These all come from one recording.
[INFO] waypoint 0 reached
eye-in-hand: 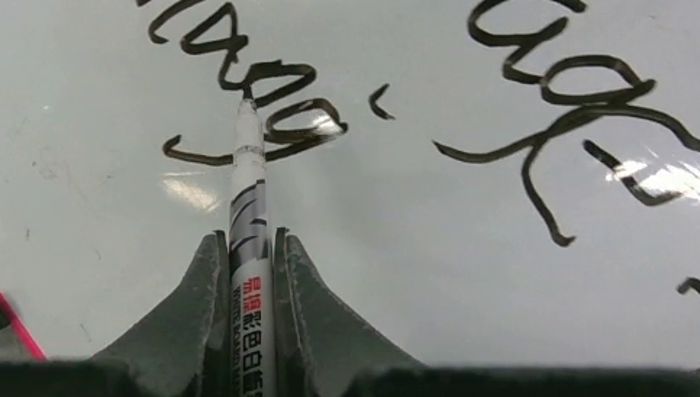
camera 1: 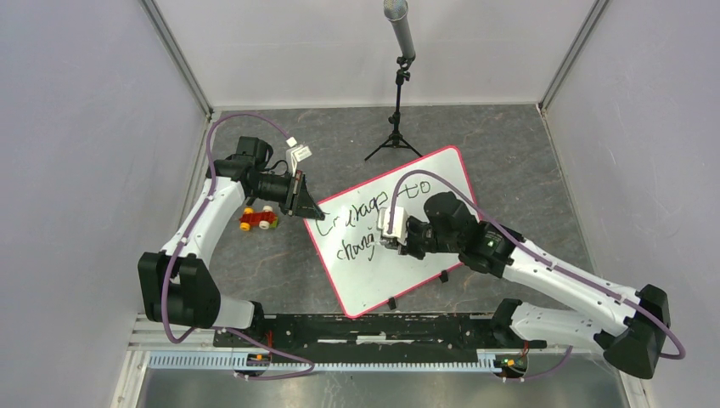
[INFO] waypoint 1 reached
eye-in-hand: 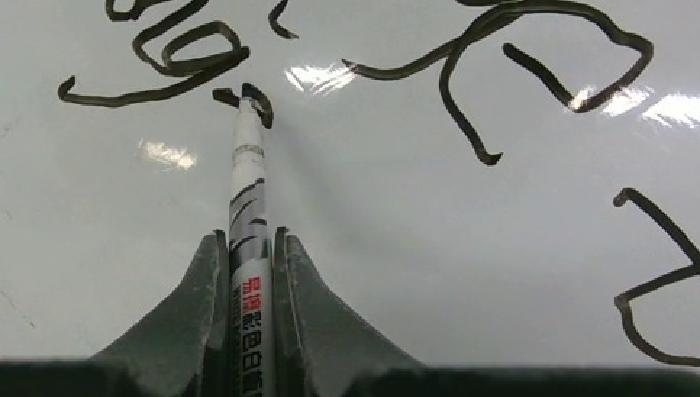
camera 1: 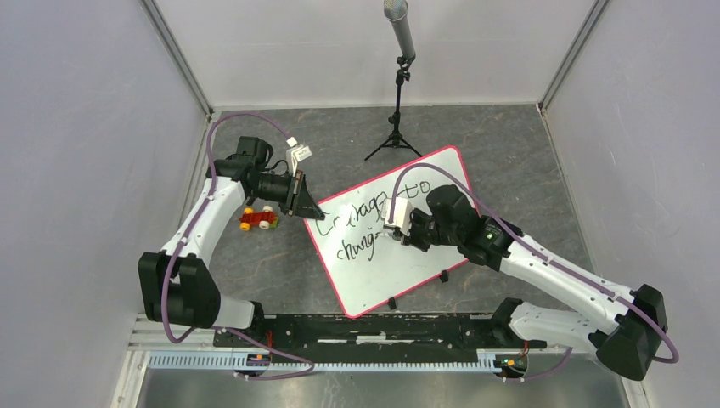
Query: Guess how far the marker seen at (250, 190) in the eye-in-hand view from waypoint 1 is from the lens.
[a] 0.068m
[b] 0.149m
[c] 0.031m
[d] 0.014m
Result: [b]
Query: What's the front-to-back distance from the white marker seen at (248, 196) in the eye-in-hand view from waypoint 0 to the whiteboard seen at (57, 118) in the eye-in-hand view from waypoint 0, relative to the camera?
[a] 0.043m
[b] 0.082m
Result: [b]
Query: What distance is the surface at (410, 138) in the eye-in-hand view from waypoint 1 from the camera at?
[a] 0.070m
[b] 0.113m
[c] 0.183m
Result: [c]
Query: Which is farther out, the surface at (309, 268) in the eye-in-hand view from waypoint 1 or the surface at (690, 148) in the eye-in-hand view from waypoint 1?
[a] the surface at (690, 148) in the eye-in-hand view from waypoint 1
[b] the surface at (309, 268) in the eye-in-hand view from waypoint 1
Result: [a]
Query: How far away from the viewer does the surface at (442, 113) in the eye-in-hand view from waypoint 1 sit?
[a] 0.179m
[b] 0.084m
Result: [a]
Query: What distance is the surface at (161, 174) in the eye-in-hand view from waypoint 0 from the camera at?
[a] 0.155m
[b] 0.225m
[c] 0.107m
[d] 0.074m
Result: [b]
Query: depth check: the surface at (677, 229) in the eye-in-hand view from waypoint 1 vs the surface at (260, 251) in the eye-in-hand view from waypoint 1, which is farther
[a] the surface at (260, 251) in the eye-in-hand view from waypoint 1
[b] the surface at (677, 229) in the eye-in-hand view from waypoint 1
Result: [b]
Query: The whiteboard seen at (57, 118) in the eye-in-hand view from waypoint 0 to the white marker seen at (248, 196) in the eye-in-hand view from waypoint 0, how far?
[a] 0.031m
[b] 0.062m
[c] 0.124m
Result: [c]
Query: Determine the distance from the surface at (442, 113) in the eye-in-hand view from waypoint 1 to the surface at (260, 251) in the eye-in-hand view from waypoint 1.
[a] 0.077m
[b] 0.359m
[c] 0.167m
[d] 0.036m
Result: [a]
